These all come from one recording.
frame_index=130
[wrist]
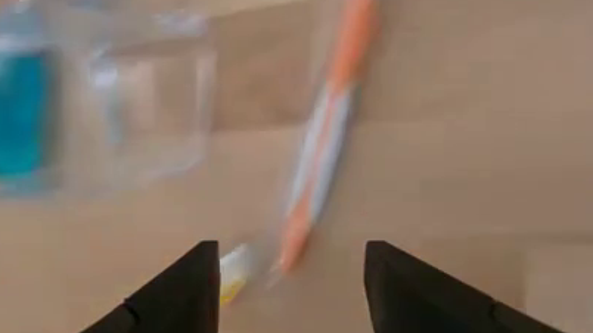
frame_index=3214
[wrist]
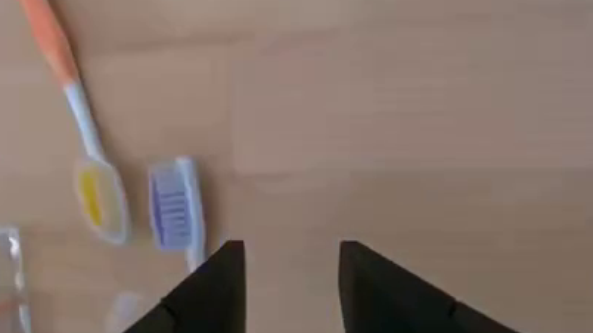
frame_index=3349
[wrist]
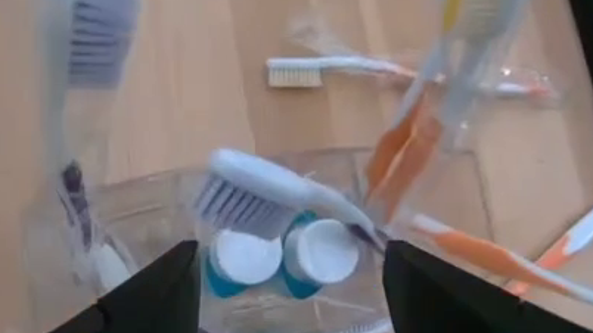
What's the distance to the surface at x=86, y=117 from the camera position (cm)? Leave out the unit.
24.2
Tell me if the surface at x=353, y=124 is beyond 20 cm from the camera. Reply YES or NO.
YES
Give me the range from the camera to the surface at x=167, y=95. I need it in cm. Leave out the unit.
25.7
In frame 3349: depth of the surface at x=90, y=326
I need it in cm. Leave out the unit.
6.3
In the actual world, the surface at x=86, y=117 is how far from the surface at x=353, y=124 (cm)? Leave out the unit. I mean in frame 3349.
14.9
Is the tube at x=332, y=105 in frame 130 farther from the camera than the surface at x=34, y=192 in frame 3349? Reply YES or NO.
NO
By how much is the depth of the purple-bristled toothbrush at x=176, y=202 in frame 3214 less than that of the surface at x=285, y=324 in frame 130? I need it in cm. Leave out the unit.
3.1
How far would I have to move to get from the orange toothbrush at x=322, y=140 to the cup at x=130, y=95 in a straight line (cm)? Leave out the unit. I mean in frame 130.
8.9
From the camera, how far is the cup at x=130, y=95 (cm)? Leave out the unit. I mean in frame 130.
20.8
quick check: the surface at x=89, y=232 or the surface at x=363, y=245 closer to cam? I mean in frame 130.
surface at x=363, y=245
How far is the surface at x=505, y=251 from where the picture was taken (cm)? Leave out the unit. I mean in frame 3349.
27.9
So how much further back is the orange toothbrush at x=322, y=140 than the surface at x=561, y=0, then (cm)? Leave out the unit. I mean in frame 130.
2.7
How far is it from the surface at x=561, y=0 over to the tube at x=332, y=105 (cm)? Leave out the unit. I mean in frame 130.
7.9
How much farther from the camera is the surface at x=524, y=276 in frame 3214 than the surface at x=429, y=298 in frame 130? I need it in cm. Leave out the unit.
7.0
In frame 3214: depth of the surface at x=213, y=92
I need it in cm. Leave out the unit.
17.0
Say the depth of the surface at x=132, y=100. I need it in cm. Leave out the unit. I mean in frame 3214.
17.7
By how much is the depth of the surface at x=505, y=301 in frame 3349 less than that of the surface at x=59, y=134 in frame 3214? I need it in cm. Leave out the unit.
10.6
